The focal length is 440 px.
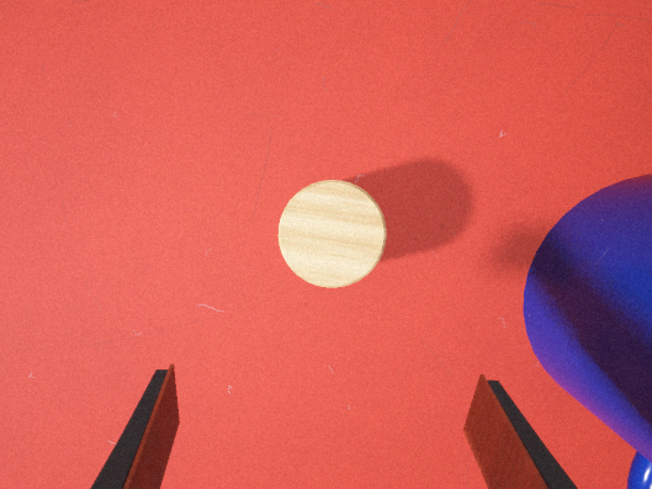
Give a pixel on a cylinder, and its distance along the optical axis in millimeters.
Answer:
(332, 233), 138 millimeters

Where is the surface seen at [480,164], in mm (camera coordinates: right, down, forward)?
(56, -29, 167)

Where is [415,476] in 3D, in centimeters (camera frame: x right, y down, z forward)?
(3.7, 9.6, 18.0)

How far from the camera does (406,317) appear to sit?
173 mm

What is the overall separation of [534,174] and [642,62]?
5.0 cm

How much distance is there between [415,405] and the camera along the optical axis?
17.7cm

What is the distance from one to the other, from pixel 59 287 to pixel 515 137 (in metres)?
0.188

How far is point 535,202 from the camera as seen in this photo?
16.8cm

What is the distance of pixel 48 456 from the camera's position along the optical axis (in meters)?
0.184

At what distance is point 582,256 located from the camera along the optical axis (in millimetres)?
140

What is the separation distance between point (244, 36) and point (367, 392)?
0.476 ft

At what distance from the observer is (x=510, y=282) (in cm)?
17.1

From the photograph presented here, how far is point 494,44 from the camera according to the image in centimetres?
16.3

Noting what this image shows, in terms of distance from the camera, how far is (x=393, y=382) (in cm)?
17.6
